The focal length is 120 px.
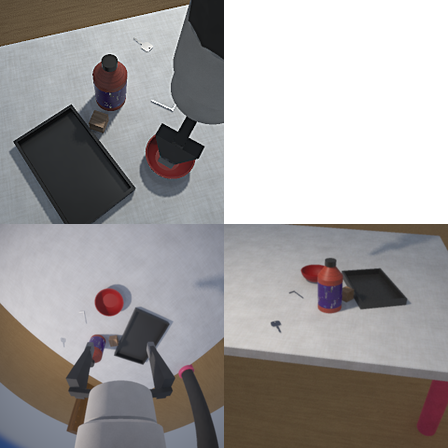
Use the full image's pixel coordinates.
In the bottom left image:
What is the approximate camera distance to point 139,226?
0.891 ft

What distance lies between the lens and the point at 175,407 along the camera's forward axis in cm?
210.6

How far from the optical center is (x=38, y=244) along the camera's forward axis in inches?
12.51

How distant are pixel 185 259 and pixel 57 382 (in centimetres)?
236.9

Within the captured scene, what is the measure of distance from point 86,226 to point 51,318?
39.0 centimetres

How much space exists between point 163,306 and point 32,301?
0.54 meters

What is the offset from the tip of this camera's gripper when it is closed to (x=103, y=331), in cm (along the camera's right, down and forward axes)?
(-4.9, -3.2, 30.4)

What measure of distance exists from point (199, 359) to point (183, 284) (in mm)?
1508

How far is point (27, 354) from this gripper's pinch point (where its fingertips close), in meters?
2.10

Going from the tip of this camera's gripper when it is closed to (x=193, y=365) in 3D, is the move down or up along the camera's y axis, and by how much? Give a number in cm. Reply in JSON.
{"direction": "down", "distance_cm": 41.5}

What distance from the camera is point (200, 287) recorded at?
34.3cm

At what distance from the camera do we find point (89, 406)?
84 millimetres

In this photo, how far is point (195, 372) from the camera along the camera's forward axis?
1.52 metres

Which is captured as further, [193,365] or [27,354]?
[27,354]

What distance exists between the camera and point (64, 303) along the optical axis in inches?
17.28

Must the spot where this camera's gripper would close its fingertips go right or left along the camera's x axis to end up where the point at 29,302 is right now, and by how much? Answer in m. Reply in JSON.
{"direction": "left", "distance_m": 0.388}

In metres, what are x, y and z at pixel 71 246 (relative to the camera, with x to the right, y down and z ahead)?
(-0.145, -0.304, 0.327)

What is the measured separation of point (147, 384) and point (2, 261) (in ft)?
3.33

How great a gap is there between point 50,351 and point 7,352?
3.990 ft

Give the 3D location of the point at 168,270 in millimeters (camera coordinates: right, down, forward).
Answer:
(186, -220, 336)

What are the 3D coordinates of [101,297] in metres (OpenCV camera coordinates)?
(-0.037, -0.131, 0.408)

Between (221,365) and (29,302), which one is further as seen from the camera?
(221,365)

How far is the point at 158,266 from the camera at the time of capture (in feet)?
1.10

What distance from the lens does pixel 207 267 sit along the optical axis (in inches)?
11.73
